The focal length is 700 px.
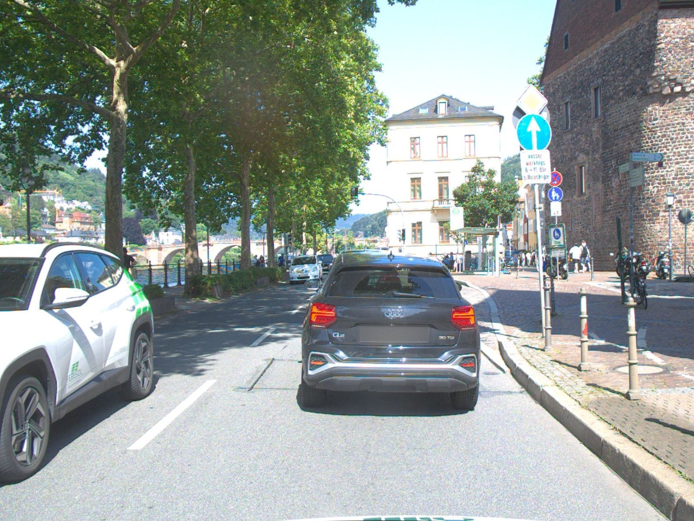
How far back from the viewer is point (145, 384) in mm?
8051

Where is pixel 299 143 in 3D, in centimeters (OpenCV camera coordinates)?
(-284, -664, 4181)

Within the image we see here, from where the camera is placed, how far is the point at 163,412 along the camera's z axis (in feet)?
22.9

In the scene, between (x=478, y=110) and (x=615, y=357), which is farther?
(x=478, y=110)

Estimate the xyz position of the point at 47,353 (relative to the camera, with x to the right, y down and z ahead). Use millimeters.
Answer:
(-2219, 658, 5315)

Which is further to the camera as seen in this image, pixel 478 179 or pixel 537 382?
pixel 478 179

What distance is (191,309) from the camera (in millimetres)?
21273

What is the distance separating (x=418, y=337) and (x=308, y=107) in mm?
27283

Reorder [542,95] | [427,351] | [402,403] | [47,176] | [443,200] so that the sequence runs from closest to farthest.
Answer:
[427,351] < [402,403] < [542,95] < [47,176] < [443,200]

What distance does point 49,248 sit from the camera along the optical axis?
22.7 ft

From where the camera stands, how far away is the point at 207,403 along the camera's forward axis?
725cm

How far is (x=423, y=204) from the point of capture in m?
68.6

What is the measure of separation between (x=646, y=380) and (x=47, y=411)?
220 inches

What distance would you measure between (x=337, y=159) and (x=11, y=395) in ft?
126

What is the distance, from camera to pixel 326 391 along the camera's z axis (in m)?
6.47

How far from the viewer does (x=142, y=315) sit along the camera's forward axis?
25.5 feet

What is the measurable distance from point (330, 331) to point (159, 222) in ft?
116

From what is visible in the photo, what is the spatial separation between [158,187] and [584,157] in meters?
28.0

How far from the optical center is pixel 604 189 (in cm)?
4445

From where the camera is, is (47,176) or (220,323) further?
(47,176)

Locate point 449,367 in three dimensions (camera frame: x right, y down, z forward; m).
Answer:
(0.92, 0.91, 6.29)

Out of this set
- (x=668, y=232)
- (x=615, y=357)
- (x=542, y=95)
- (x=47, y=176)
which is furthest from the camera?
(x=668, y=232)

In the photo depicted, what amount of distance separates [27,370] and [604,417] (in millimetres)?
4536
